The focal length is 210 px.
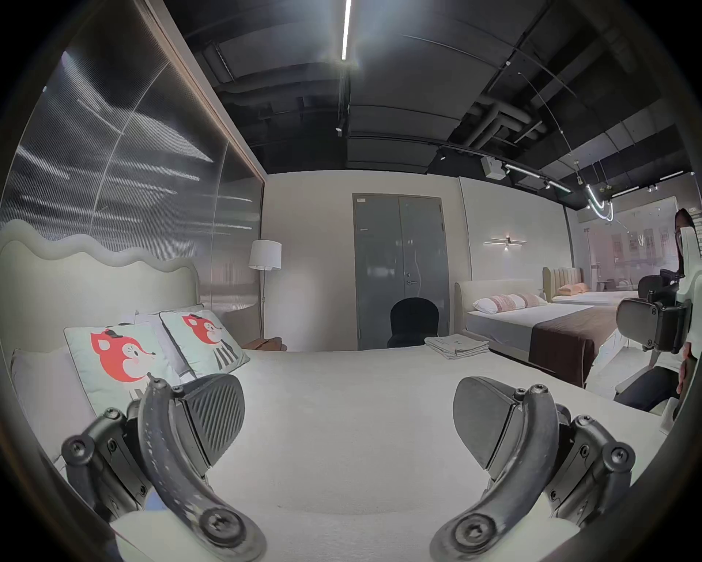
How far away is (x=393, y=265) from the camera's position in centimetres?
295.1

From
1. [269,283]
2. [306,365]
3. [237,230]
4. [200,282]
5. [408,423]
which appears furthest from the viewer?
[269,283]

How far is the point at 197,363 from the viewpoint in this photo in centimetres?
70.3

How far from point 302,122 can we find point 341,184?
140.7cm

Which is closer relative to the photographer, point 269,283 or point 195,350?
point 195,350

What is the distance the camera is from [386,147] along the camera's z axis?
2.44m

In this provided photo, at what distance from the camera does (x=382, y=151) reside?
2541 mm

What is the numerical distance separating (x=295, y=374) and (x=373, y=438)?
57.4cm

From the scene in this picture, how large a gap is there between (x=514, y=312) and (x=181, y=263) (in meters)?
3.56

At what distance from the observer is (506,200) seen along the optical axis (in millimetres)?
3083

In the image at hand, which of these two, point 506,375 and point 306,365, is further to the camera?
point 306,365

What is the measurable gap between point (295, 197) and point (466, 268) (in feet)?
9.45

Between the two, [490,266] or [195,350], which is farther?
[490,266]

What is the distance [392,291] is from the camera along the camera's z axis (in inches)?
115.71

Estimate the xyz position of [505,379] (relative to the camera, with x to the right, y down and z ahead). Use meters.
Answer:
(0.644, 0.414, 0.652)

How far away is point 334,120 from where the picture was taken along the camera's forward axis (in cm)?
278.5

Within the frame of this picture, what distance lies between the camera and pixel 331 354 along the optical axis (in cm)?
122.9

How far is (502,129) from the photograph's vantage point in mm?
2573

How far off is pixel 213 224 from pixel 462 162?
404.2cm

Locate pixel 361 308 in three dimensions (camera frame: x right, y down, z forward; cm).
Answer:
(13.3, 39.0, 290.0)

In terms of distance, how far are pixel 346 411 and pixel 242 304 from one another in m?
2.05

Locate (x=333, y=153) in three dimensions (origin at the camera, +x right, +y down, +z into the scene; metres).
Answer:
(-0.299, -2.081, 2.985)

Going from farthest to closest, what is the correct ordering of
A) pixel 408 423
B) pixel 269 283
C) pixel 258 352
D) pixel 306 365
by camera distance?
pixel 269 283 > pixel 258 352 > pixel 306 365 > pixel 408 423
